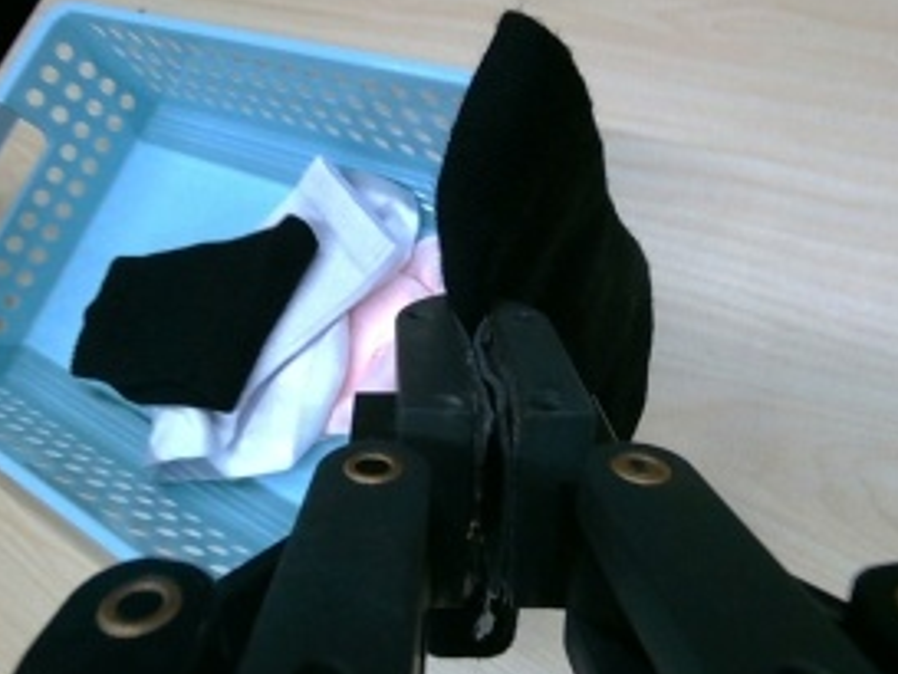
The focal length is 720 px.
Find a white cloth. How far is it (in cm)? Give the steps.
Location: (360, 212)
Edges: (212, 463), (383, 182)
Size in pixels = √((383 − 212)² + (463 − 182)²) = 329 px
True size ≈ 15.3 cm
Distance = focal length × true size / size in pixels = 720 × 15.3 / 329 = 33.5 cm
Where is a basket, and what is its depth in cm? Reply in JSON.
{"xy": [185, 113], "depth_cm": 42.8}
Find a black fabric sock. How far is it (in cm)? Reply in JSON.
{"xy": [537, 244], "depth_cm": 11.8}
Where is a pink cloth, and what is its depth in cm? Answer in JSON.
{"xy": [363, 369], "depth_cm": 31.7}
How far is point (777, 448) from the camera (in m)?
0.260
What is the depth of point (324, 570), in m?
0.057
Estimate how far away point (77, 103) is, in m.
0.398
